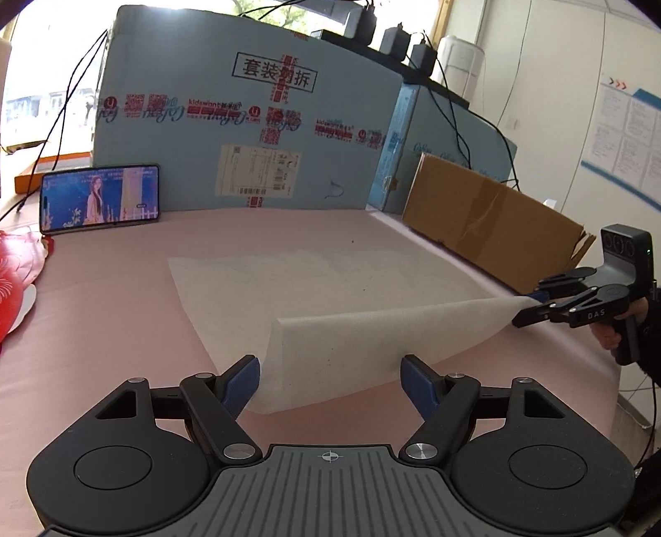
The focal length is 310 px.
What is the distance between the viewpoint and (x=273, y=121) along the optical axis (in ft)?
1.342

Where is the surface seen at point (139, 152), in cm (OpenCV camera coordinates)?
(-24.0, -15.0, 31.7)

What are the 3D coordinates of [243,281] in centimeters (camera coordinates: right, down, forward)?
(-8.0, 1.1, 27.8)

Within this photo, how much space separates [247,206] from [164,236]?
0.530 feet

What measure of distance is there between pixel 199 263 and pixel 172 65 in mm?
256

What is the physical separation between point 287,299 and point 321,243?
147 mm

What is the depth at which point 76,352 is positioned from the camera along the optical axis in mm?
147

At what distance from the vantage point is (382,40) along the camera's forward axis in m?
0.470

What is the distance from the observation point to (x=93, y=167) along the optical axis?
28.0cm

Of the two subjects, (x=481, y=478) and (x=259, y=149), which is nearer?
(x=481, y=478)

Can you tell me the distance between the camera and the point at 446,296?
355 mm

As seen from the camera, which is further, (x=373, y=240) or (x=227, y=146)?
(x=373, y=240)

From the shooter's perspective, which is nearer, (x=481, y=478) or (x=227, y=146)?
(x=481, y=478)

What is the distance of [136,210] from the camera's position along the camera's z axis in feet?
1.051

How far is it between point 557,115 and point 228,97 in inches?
91.75

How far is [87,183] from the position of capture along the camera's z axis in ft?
0.906

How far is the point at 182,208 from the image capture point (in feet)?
1.290
